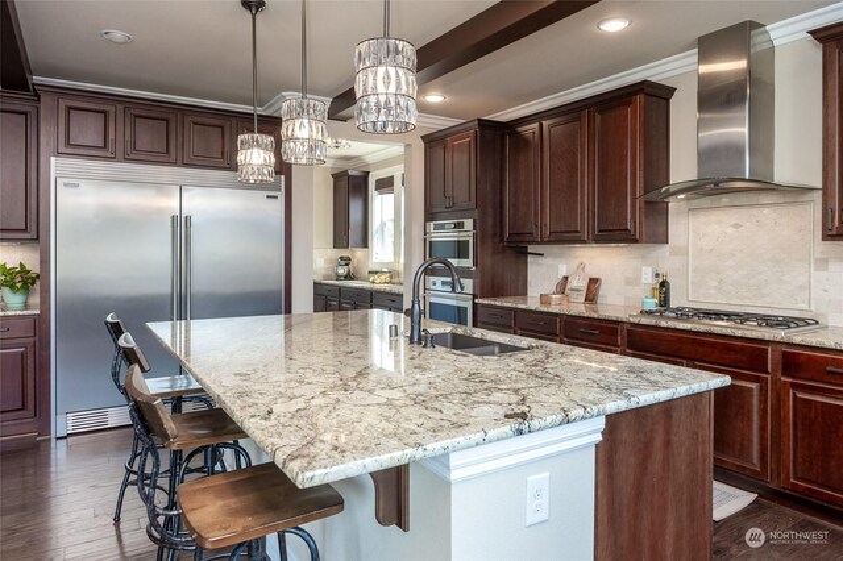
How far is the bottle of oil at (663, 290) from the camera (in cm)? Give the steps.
Edge pixels: (663, 272), (663, 308)
Physical span ~ 24.0 cm
Span in the image = 308 - 272 = 36 px
Focal length ~ 550 px
Depth = focal length * physical span / span in the image = 550 * 24.0 / 36 = 366.7 cm
